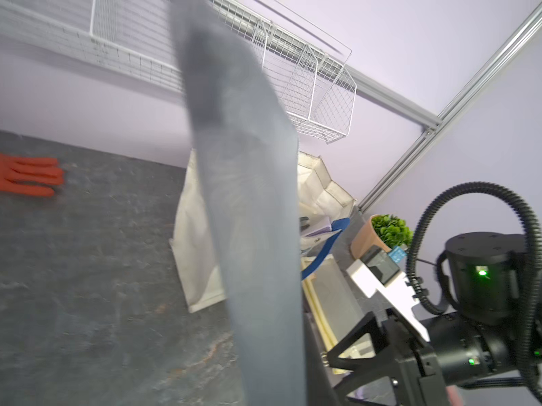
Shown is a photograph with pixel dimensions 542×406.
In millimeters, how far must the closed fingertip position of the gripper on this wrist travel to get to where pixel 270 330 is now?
16

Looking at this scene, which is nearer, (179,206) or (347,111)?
(179,206)

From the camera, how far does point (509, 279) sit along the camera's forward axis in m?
0.182

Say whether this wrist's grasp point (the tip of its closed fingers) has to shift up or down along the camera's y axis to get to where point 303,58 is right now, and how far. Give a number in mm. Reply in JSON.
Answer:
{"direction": "up", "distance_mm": 342}

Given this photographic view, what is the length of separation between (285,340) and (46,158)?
24.64 inches

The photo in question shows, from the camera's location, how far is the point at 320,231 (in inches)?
15.72

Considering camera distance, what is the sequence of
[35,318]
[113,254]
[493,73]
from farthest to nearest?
[493,73], [113,254], [35,318]

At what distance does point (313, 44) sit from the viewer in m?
0.492

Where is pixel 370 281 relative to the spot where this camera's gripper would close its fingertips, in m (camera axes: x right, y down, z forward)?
(0.098, 0.027, 0.137)

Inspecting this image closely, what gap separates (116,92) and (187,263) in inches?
14.50

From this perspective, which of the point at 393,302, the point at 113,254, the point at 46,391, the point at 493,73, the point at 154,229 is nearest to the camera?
the point at 393,302

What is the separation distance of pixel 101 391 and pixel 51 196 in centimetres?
34.4

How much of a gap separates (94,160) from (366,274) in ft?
2.052

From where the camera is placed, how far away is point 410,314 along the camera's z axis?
226mm

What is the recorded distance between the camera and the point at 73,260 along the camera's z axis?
0.414m

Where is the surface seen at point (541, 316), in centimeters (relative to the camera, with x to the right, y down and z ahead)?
(23.5, 9.3, 18.2)

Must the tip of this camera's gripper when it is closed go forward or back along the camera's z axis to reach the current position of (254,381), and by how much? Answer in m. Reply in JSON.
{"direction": "back", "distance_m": 0.020}

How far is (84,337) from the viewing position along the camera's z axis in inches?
14.04

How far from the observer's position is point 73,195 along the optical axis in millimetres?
486

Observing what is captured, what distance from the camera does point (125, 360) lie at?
0.357m

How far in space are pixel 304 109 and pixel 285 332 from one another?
0.601m

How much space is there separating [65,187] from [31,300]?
0.714 feet

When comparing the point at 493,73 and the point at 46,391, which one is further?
the point at 493,73

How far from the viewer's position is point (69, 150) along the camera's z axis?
548mm

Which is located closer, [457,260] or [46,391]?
[457,260]

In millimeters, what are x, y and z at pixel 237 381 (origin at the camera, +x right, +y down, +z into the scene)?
(-55, 282, 392)

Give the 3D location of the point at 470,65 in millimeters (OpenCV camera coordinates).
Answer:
(554, -357, 586)
